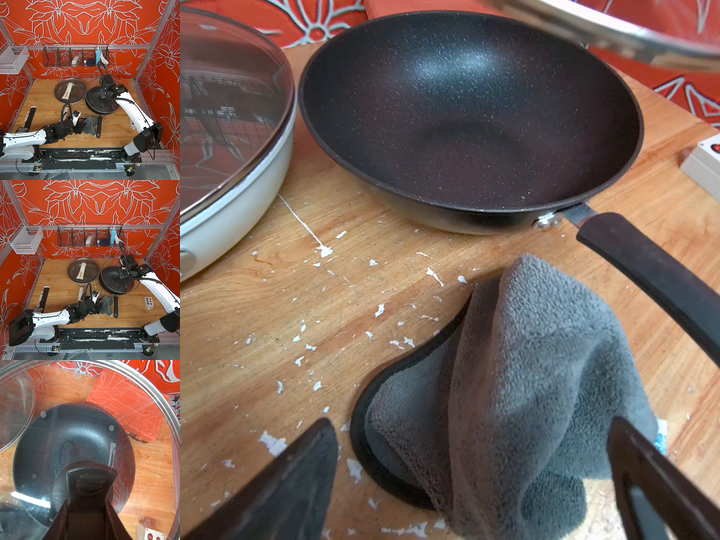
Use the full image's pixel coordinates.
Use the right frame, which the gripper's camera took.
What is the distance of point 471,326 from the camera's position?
211 mm

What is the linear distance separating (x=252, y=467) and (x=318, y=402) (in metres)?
0.045

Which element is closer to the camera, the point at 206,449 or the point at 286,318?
the point at 206,449

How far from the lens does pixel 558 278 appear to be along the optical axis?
0.425 ft

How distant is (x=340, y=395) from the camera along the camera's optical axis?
216mm

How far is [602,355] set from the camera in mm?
131

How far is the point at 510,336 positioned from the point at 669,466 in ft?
0.228

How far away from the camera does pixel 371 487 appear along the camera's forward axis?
0.189 metres

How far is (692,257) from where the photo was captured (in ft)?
0.956

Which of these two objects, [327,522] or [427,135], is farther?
[427,135]

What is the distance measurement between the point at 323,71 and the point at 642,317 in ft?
1.160

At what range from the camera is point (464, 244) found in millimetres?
288

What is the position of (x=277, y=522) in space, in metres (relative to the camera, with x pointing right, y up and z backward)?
(-0.040, -0.055, -0.075)

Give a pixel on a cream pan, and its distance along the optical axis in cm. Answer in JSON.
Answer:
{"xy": [233, 221], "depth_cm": 21.2}

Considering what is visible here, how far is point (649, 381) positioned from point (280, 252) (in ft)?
1.052

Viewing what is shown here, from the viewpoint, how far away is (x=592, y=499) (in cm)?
18.7

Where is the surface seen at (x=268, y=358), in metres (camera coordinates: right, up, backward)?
(-0.128, -0.059, -0.227)

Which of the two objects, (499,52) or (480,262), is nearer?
(480,262)
